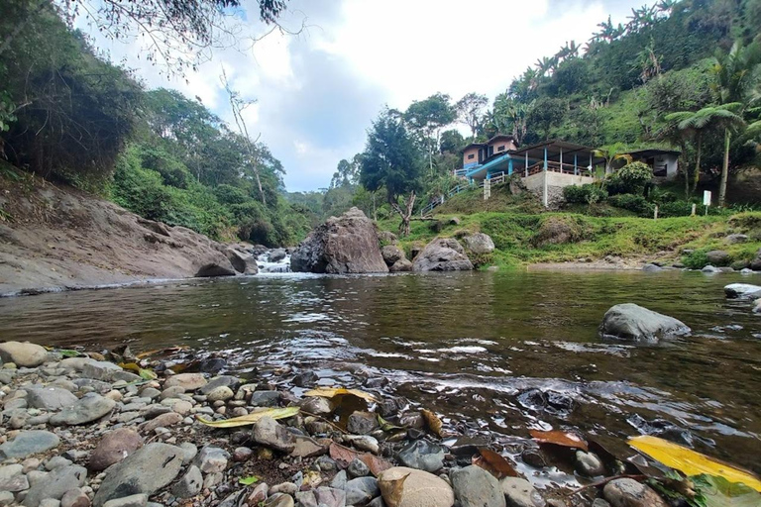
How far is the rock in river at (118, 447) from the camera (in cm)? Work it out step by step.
Opposite edges: (87, 466), (140, 435)
Physical size ≈ 31.6 cm
Size in the image = sqrt((140 - 87)^2 + (466 - 435)^2) = 61 px
Focal length ≈ 340 px
Distance = focal length * physical size / size in the image = 340 * 31.6 / 61 = 176.1 cm
